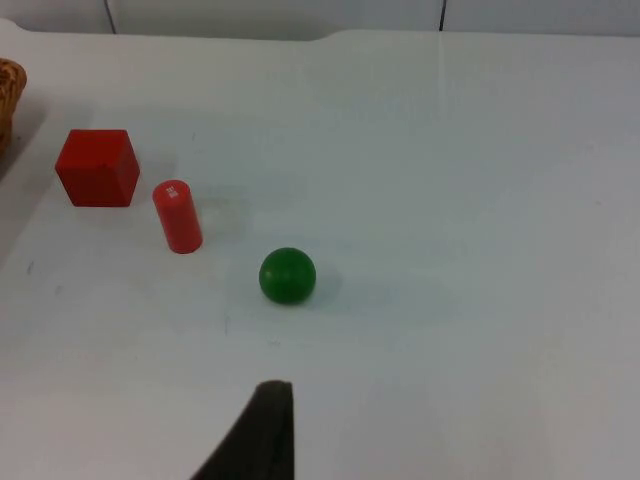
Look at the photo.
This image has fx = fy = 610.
Question: How wide should I open the fingers to get around the red cube (m)? Answer in a sentence.
Answer: The physical width of the red cube comes out to 0.073 m.

Question: Depth-wise, which is further back, the basket or the ball? Answer in a sentence.
Answer: Out of the basket and the ball, the one further from the camera is the basket.

Question: Let's figure out how wide the red cylinder is. Report lengths in m. Answer in a sentence.
Answer: The real width of the red cylinder is roughly 0.027 m.

Question: More than 0.054 m wide: is that true of the ball? Reply YES or NO.
Answer: NO.

